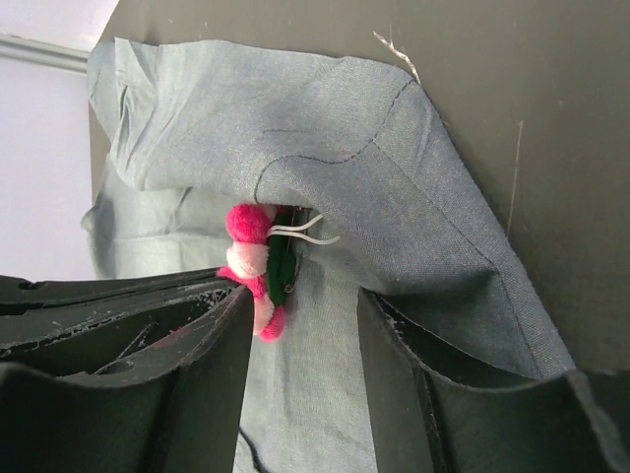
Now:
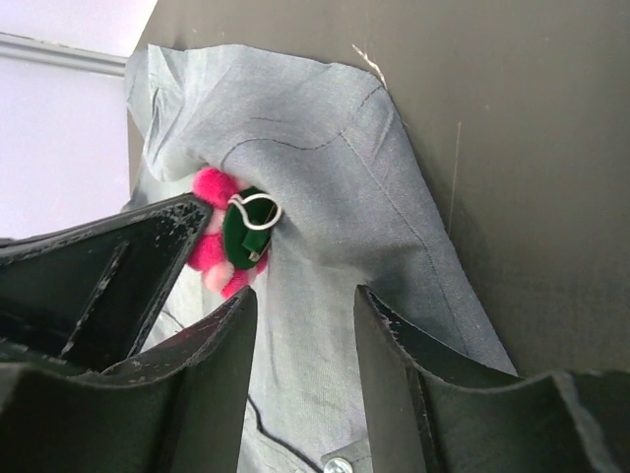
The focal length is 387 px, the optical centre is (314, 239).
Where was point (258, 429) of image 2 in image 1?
[254, 467]
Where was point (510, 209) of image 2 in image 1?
[593, 224]
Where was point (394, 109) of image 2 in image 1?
[431, 106]
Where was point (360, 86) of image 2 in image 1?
[387, 82]
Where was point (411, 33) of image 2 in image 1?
[453, 18]
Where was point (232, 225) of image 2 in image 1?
moved
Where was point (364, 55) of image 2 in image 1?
[389, 44]
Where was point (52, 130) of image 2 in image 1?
[3, 129]
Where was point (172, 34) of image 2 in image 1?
[143, 26]
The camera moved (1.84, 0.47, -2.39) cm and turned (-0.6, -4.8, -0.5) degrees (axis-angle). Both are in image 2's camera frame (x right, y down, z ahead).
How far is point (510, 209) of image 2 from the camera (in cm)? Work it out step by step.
Same point in image 1: (593, 224)
Lens distortion: small
Without the rotation = (593, 224) rotated by (0.6, 4.8, 0.5) degrees = (646, 222)
Disparity in x = 646 - 510 = 136 px
Pixels from centre = 646 - 314 = 332 px
Depth = (focal length · move right - pixels from centre · move ahead) / disparity = (387 · 1.84 - 332 · (-2.39)) / 136 = (712.08 - (-793.48)) / 136 = 1505.56 / 136 = 11.1 cm
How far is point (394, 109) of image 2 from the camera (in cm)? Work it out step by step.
Same point in image 1: (431, 106)
Lens distortion: small
Without the rotation = (431, 106) rotated by (0.6, 4.8, 0.5) degrees = (469, 99)
Disparity in x = 469 - 394 = 75 px
Pixels from centre = 469 - 314 = 155 px
Depth = (focal length · move right - pixels from centre · move ahead) / disparity = (387 · 1.84 - 155 · (-2.39)) / 75 = (712.08 - (-370.45)) / 75 = 1082.53 / 75 = 14.4 cm
